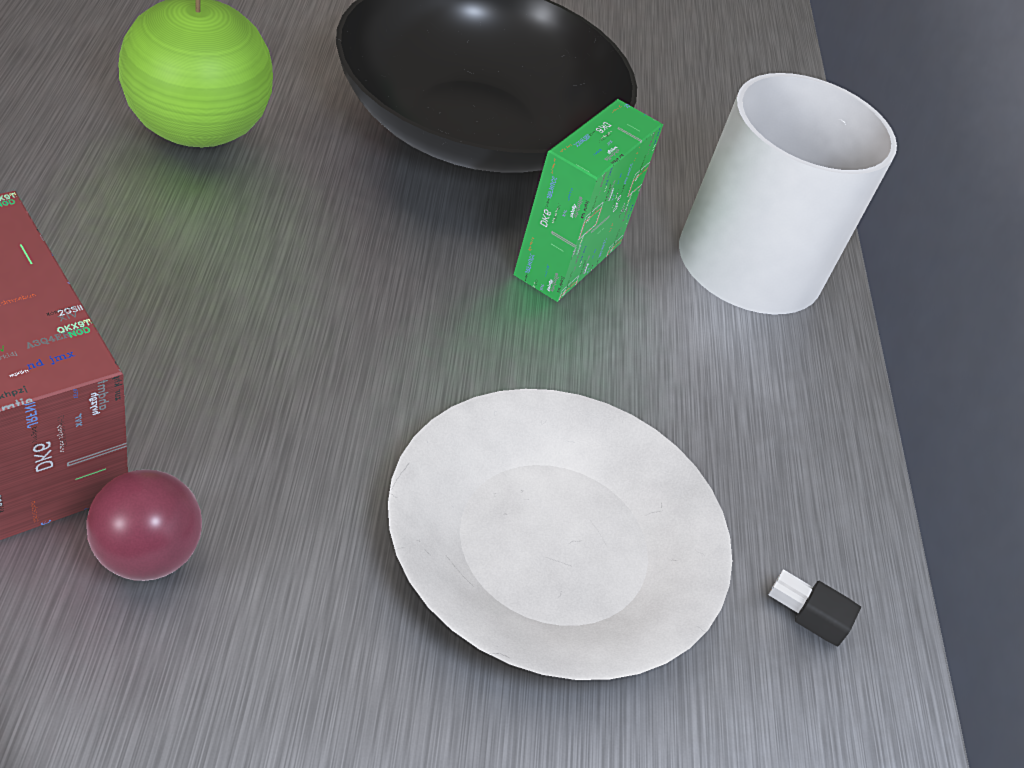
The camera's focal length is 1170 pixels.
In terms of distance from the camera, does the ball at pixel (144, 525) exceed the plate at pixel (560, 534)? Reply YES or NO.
NO
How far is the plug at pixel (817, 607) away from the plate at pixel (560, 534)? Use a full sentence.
The plate at pixel (560, 534) lies at a distance from the plug at pixel (817, 607) of about 114 mm.
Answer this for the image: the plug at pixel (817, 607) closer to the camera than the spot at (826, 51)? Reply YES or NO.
YES
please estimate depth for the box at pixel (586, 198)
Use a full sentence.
The camera sees the box at pixel (586, 198) at a depth of 575 mm.
